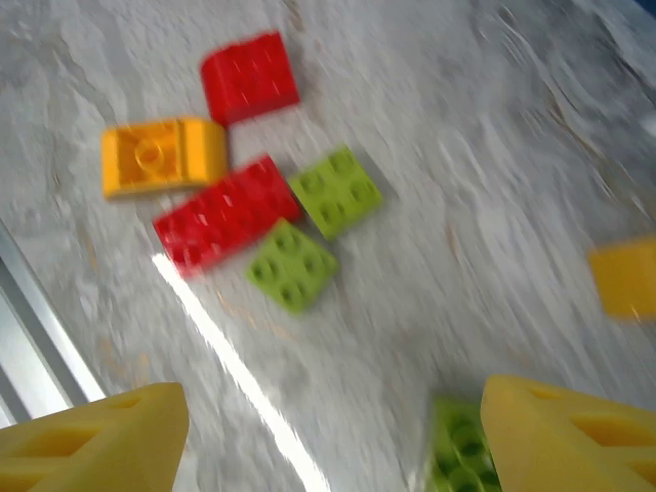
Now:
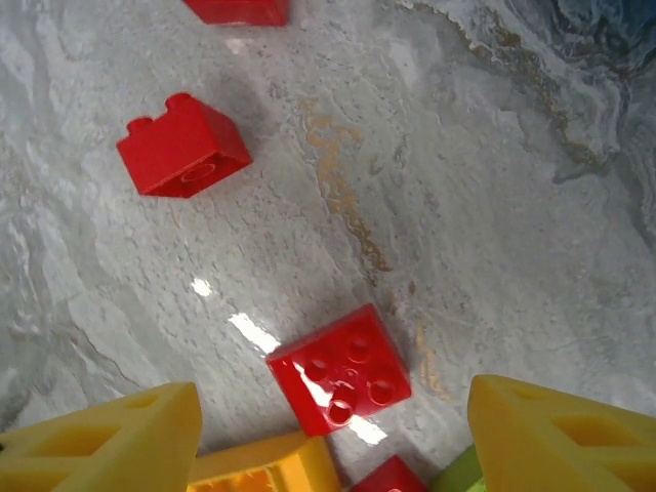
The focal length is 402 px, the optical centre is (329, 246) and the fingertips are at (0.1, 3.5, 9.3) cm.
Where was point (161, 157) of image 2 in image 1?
out of view
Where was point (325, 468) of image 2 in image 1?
[219, 157]
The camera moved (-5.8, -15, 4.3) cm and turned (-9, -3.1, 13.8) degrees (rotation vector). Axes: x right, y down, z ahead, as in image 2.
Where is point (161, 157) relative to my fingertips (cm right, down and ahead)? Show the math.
Same point in image 1: out of view, so can't triangulate
Depth by eye ≈ 12.7 cm
Right of the camera = (x - centre x) · depth / focal length = (161 - 329) · 12.7 / 402 = -5.3 cm
Down from the camera = (y - centre y) · depth / focal length = (157 - 246) · 12.7 / 402 = -2.8 cm
Offset = (right, down, depth) - fingertips = (-5.3, -2.8, 12.7) - (0.1, 3.5, 9.3) = (-5.4, -6.3, 3.4) cm
Would the fingertips close on that exact spot? no
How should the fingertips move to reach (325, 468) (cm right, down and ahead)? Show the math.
Same point in image 1: (219, 157)
Lens distortion: small
Without the rotation = (219, 157) rotated by (9, 3.1, -13.8) degrees = (212, 118)
Shift in y = 118 - 468 = -350 px
Pixels from centre = 118 - 246 = -128 px
Depth = (focal length · move down - pixels from centre · move ahead) / shift = (402 · (-15) - (-128) · 4.3) / (-350) = (-6030 - (-550.4)) / (-350) = -5479.6 / (-350) = 15.7 cm
Right of the camera = (x - centre x) · depth / focal length = (325 - 329) · 15.7 / 402 = -0.2 cm
Down from the camera = (y - centre y) · depth / focal length = (468 - 246) · 15.7 / 402 = 8.7 cm
Offset = (right, down, depth) - fingertips = (-0.2, 8.7, 15.7) - (0.1, 3.5, 9.3) = (-0.3, 5.2, 6.4) cm
Would the fingertips close on that exact spot? no
